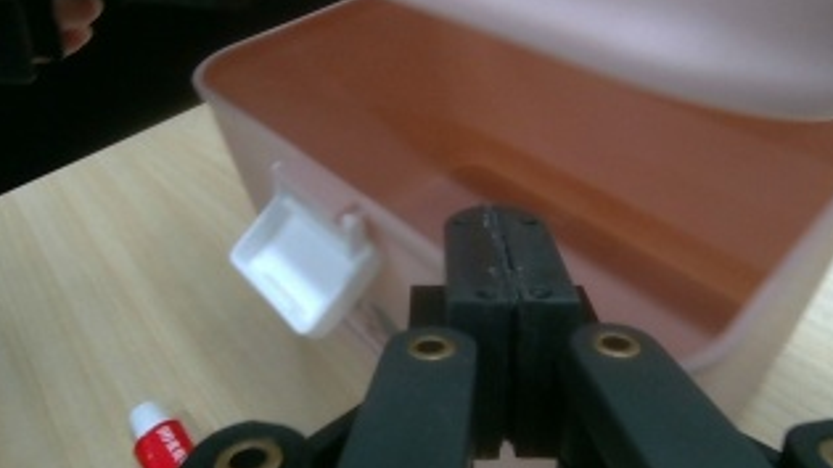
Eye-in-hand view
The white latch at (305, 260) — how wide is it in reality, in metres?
0.029 m
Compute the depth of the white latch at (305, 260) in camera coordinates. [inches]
6.5 in
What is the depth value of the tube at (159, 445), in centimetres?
22.3 cm
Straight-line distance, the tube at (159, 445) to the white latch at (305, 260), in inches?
4.7 in
